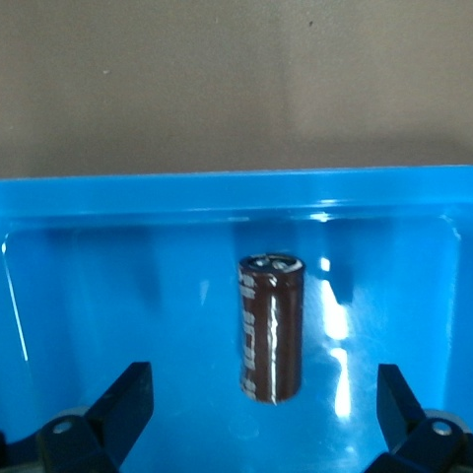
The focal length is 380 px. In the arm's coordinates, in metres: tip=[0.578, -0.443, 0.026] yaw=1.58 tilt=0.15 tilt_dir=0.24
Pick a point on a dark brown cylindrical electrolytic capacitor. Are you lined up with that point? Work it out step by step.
Dark brown cylindrical electrolytic capacitor: pixel (271, 278)
Where the gripper would land: (265, 382)
Error right in the picture ≈ 0.004 m
Error up in the picture ≈ 0.048 m
Picture right, in the arm's axes = (cos(yaw), sin(yaw)) = (cos(1.58), sin(1.58)) = (-0.009, 1.000)
Picture up, in the arm's axes = (-sin(yaw), cos(yaw)) = (-1.000, -0.009)
Move = error right × picture right + error up × picture up = 0.004 × (-0.009, 1.000) + 0.048 × (-1.000, -0.009) = (-0.048, 0.004) m
Target = tip + move = (0.578, -0.443) + (-0.048, 0.004) = (0.530, -0.439) m
Length of the move = √((-0.048)² + 0.004²) = 0.048 m
Lined up (within 0.02 m)? 0.048 ≥ 0.02, so no
